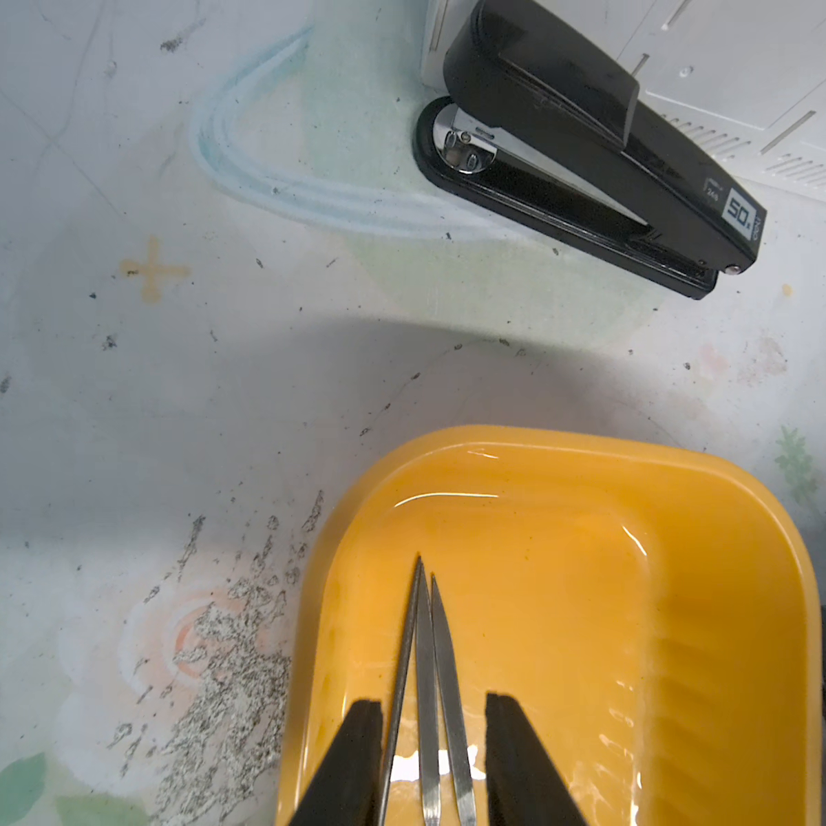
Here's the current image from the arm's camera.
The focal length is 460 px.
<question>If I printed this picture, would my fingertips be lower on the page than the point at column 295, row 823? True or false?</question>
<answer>False.</answer>
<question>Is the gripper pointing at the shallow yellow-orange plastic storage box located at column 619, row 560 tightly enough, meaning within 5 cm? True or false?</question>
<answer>False.</answer>
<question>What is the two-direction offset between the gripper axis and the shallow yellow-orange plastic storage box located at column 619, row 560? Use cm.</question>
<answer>Right: 8.3 cm; down: 4.9 cm.</answer>
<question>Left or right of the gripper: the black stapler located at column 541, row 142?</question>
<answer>Right.</answer>
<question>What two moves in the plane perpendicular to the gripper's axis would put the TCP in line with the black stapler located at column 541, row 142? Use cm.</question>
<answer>Right: 3.9 cm; up: 10.3 cm.</answer>
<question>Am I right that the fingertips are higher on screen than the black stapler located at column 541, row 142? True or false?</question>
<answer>False.</answer>
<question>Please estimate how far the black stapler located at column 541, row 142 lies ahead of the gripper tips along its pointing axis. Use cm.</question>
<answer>13.2 cm.</answer>
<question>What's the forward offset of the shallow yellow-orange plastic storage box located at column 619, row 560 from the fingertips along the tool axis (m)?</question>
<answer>0.098 m.</answer>
